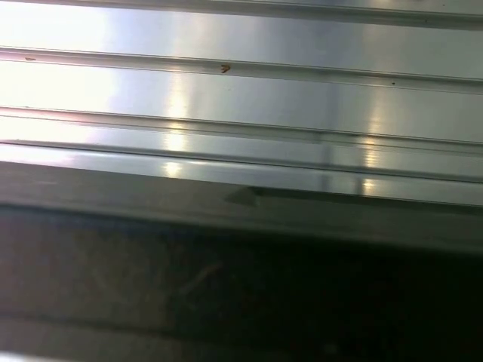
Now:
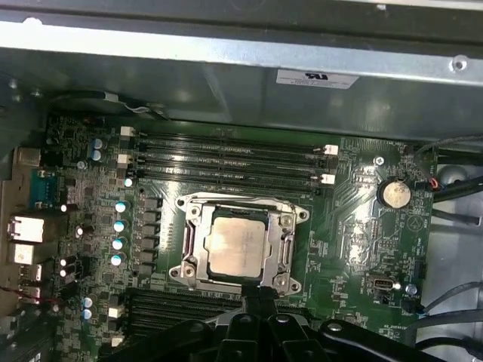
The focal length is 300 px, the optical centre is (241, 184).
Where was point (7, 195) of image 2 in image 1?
out of view
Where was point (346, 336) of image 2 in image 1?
on the gripper
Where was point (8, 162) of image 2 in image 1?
out of view
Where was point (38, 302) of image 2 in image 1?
out of view
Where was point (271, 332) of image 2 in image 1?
on the gripper
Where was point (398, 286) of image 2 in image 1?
out of view
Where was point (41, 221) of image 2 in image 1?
out of view
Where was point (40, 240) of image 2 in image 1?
out of view
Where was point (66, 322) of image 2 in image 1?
out of view
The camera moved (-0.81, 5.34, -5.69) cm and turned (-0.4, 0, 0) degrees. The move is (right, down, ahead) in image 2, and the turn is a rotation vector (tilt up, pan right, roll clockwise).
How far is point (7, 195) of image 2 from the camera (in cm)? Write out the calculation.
In image 1: out of view, so can't triangulate
Estimated depth ≈ 20.9 cm
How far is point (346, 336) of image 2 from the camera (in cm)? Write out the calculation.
In image 1: it moves with the camera, so can't triangulate
Estimated depth ≈ 10.2 cm
